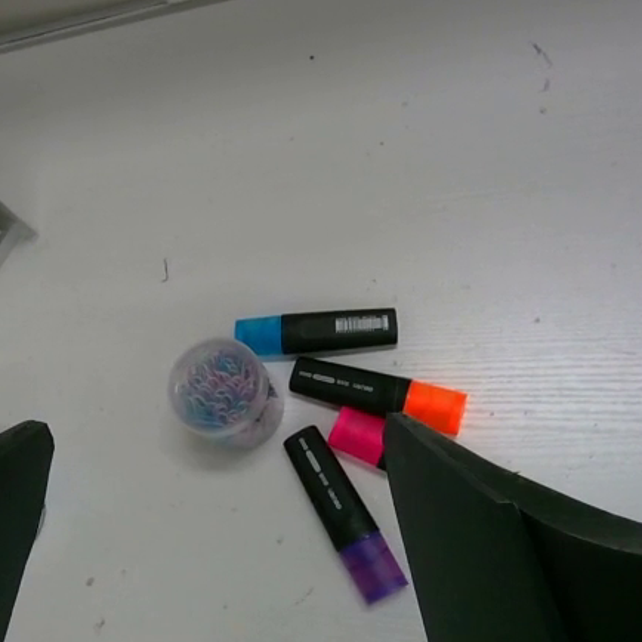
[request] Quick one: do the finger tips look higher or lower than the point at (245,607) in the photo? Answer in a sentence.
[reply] The finger tips are higher in the photo.
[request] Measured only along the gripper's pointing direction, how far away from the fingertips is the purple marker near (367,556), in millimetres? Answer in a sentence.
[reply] Only counting the approach direction, the purple marker near (367,556) is forward of the fingertip plane by 40 millimetres.
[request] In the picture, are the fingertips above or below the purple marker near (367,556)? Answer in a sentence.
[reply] The fingertips appear above the purple marker near (367,556) in the picture.
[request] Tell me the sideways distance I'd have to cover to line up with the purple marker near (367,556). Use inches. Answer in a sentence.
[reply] To line the gripper up with the purple marker near (367,556), it needs to move 3.1 inches right.
